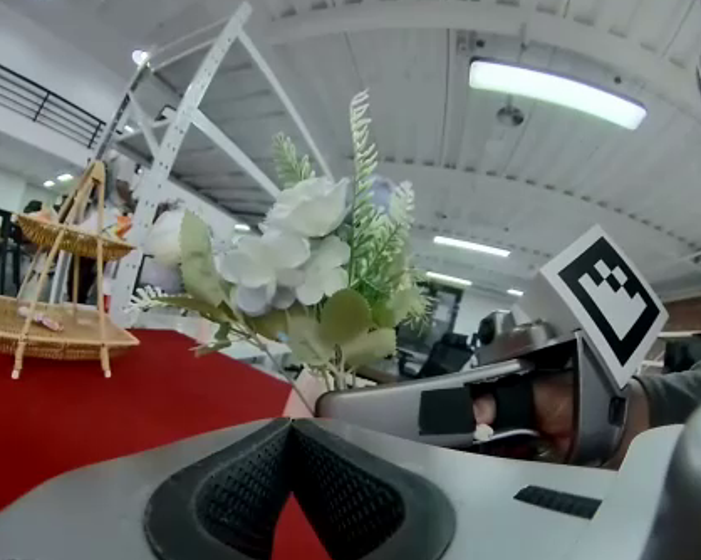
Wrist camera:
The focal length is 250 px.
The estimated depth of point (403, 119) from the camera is 235.3 cm.
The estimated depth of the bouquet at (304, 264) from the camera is 12.0 cm.
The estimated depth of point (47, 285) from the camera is 156.5 cm.
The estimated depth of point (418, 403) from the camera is 10.7 cm.
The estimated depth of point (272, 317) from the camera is 12.7 cm.
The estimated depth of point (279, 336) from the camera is 13.2 cm.
